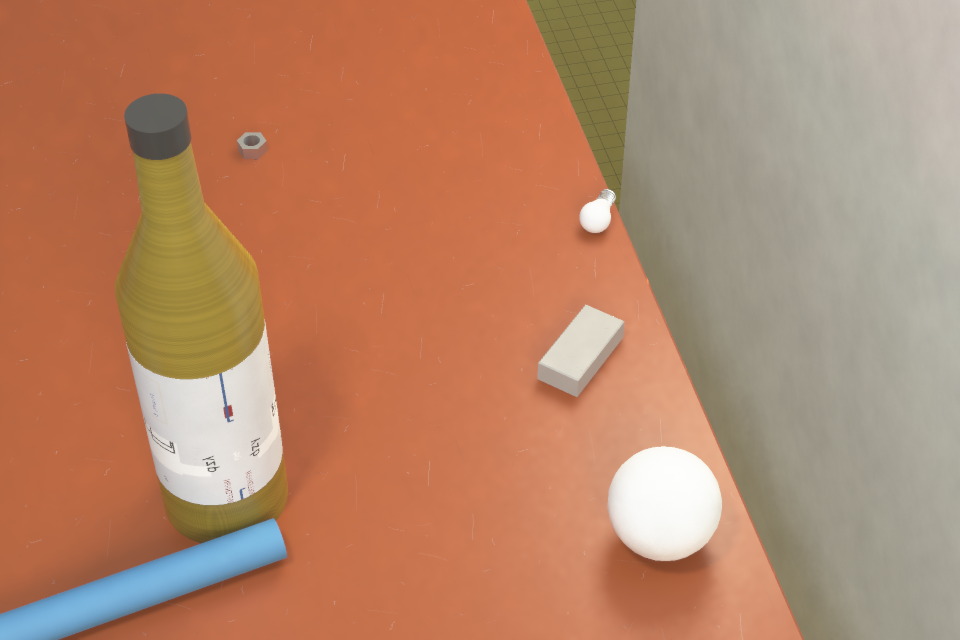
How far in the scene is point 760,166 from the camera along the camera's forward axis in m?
1.468

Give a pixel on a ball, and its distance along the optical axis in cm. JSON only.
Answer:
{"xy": [664, 503], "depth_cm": 92.9}

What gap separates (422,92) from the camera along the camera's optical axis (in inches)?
50.38

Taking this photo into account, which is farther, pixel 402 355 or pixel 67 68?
pixel 67 68

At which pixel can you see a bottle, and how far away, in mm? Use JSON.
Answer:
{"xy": [197, 341], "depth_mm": 854}

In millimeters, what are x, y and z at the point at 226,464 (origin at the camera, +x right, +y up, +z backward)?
(-144, -82, -929)

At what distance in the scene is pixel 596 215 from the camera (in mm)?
1153

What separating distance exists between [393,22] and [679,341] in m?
0.621

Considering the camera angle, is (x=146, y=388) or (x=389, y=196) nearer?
(x=146, y=388)

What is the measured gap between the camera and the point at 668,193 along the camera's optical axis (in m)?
1.765

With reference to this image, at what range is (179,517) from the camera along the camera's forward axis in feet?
3.196

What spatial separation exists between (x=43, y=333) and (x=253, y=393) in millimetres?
261

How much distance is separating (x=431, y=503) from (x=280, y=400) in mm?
130

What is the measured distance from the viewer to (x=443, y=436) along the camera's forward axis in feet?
3.413

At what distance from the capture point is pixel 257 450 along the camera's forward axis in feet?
3.077

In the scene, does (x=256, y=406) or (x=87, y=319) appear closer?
(x=256, y=406)

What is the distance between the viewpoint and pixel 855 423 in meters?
1.348

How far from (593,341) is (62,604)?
1.226 ft

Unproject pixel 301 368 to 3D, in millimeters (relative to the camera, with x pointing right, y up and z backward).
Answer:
(-118, -32, -1080)
